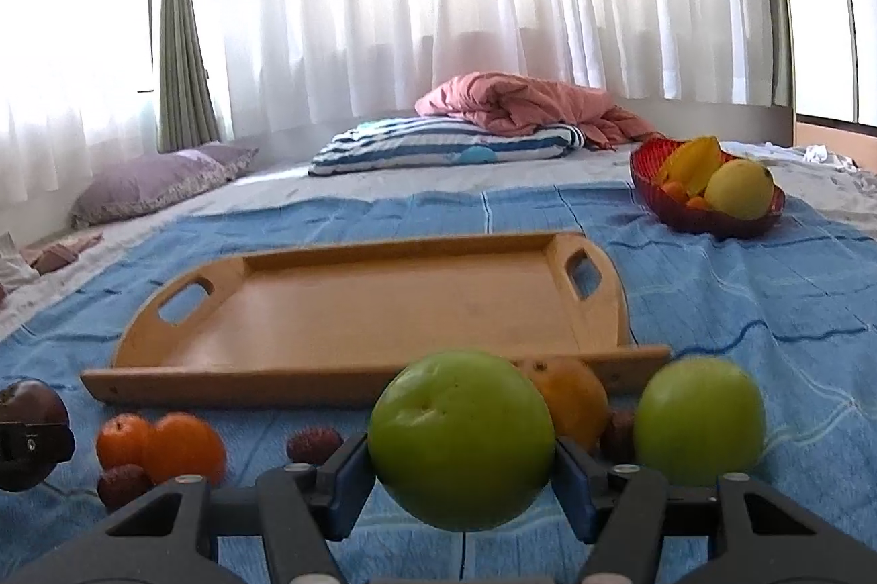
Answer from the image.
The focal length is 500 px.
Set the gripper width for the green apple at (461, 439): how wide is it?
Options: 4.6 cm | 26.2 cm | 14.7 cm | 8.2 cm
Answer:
4.6 cm
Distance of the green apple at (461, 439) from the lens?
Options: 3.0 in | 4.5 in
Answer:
4.5 in
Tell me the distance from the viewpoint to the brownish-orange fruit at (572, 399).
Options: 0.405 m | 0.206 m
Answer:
0.206 m
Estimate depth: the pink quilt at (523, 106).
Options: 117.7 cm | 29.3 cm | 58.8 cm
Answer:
117.7 cm
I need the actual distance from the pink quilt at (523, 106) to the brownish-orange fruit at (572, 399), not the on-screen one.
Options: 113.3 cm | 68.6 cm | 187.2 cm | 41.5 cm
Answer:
113.3 cm
